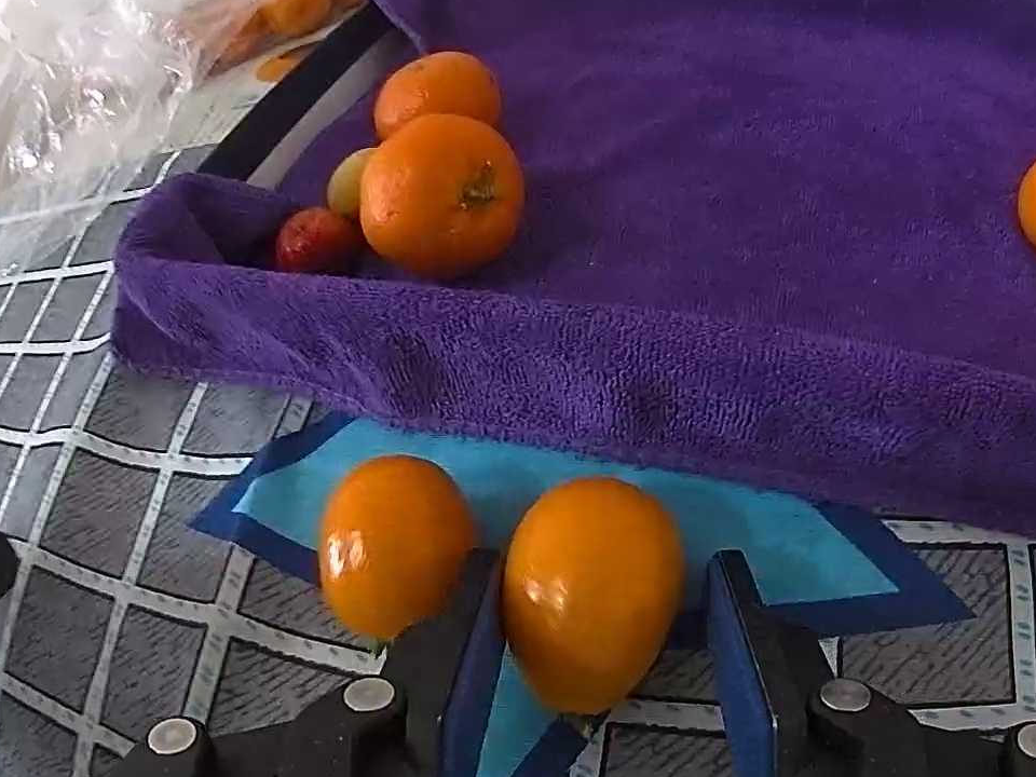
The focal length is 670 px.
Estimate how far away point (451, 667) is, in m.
0.08
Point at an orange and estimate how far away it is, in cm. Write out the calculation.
Position in the image: (596, 554)
Edges: (503, 584), (678, 607)
Size in pixels = √((678 - 503)² + (607 - 584)²) = 177 px
Physical size ≈ 2.9 cm
Depth = focal length · physical size / size in pixels = 670 · 2.9 / 177 = 11.0 cm
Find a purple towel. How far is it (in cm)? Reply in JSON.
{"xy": [769, 267], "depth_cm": 16.0}
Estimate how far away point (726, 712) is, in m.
0.09
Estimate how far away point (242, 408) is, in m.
0.16
